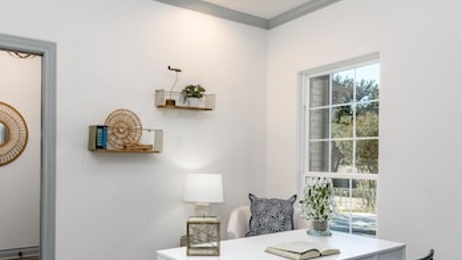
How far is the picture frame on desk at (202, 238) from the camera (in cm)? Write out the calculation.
Edges: (202, 216), (202, 256)
True size ≈ 18.7 cm
Size in the image = 256 - 216 = 40 px
Focal length ≈ 410 px
Distance from the camera = focal length * true size / size in the image = 410 * 18.7 / 40 = 191.7 cm
